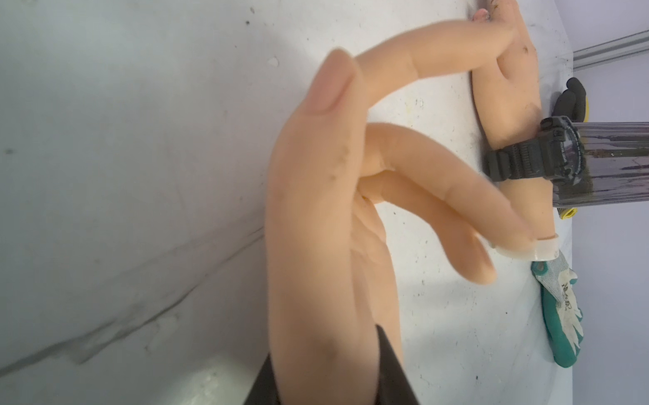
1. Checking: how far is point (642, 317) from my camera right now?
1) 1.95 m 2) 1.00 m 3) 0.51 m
3
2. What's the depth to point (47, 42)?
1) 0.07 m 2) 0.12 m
1
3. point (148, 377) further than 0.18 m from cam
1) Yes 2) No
2
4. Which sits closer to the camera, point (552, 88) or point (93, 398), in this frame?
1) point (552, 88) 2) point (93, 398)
2
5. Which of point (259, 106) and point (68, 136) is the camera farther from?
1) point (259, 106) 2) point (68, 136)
1
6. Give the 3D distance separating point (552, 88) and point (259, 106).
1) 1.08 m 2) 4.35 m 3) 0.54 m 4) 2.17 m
3
